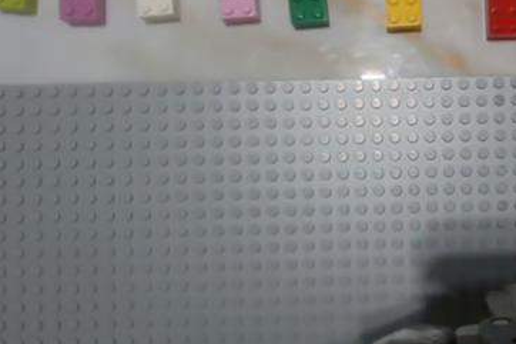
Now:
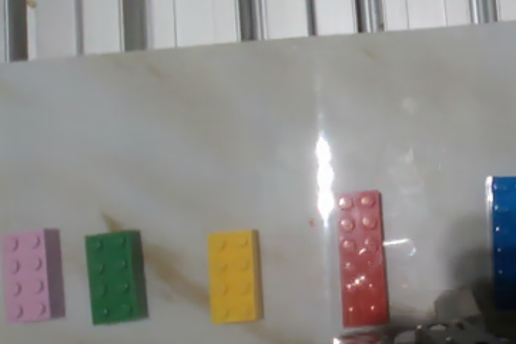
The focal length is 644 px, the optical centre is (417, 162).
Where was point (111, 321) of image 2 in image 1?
[303, 23]
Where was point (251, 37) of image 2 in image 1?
out of view
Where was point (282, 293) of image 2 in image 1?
[437, 13]
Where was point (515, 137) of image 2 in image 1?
out of view
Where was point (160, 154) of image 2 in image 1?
out of view
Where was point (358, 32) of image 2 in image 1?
out of view
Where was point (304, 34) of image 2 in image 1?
out of view
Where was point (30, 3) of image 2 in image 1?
out of view
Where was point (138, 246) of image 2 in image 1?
out of view
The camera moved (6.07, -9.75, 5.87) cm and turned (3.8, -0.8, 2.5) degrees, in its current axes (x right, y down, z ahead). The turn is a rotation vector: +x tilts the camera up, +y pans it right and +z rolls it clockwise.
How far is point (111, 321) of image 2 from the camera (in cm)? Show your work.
In image 1: (303, 23)
Lens distortion: small
With the camera's turn undone = (303, 23) rotated by (-3.8, 0.8, -2.5) degrees = (309, 72)
Disparity in y = 72 − 321 = -249 px
Pixels from centre = 72 − 162 = -90 px
Depth = (focal length × move down − pixels from centre × move ahead) ÷ disparity = (644 × (-9.75) − (-90) × 5.87) ÷ (-249) = (-6279 − (-528.3)) ÷ (-249) = -5750.7 ÷ (-249) = 23.1 cm
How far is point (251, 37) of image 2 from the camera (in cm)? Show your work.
In image 1: out of view, so can't triangulate
Depth by eye ≈ 25.3 cm
